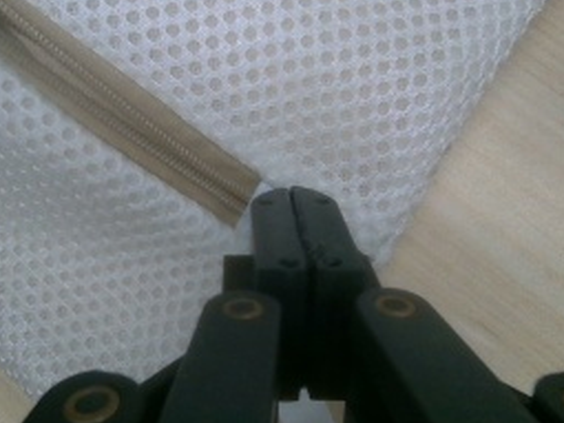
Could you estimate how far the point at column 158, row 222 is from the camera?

~0.109 m.

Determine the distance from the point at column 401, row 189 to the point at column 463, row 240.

~0.021 m.

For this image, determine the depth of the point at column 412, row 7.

~0.113 m.

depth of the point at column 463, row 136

~0.116 m.

